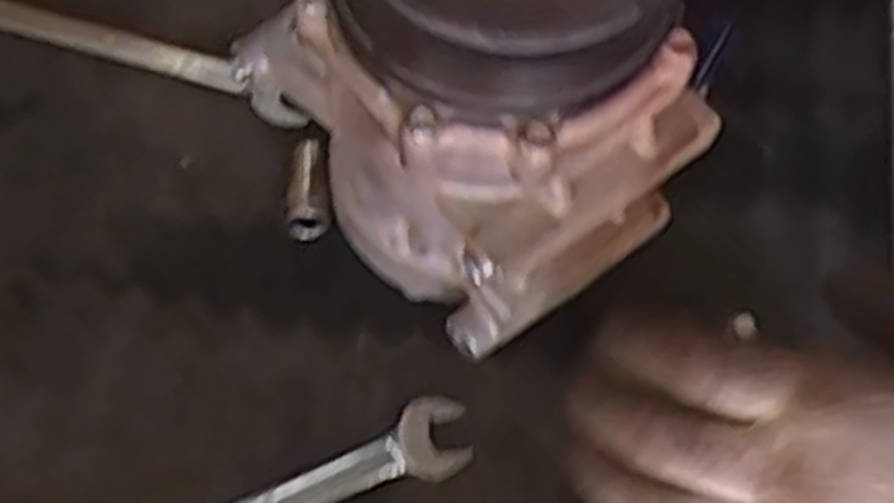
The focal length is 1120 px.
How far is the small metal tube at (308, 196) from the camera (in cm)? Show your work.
Opposite edges: (302, 139), (310, 242)
Physical span ≈ 4.7 cm
Span in the image = √((310 − 302)² + (242 − 139)²) = 103 px
Depth = focal length × physical span ÷ span in the image = 1120 × 4.7 ÷ 103 = 51.1 cm
